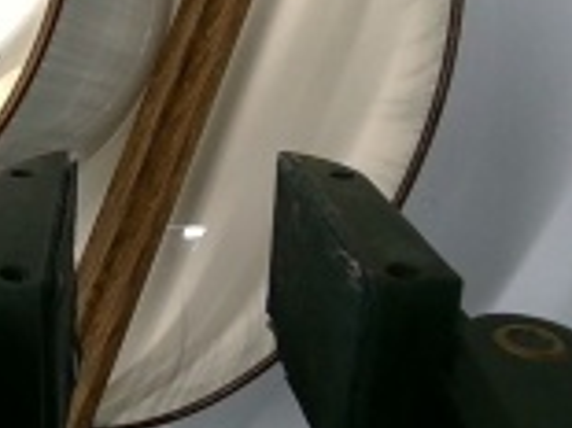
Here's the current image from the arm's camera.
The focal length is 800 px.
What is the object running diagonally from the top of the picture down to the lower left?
It is a long, brown stick that looks like wood.
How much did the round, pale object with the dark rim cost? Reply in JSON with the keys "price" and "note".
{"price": null, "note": "The price can't be told from the photo."}
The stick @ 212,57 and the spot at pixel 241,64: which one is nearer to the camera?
stick @ 212,57
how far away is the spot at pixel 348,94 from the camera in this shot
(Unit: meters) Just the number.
0.176
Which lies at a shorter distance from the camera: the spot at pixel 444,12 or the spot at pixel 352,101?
spot at pixel 444,12
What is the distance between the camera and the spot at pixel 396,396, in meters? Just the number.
0.080
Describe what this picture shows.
Two dark gripper fingers reach toward a long brown wooden piece lying across a pale, round, dark-rimmed surface, with a bluish-grey background.
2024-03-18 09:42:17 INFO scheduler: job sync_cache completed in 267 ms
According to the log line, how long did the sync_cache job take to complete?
The sync_cache job took 267 ms to complete.
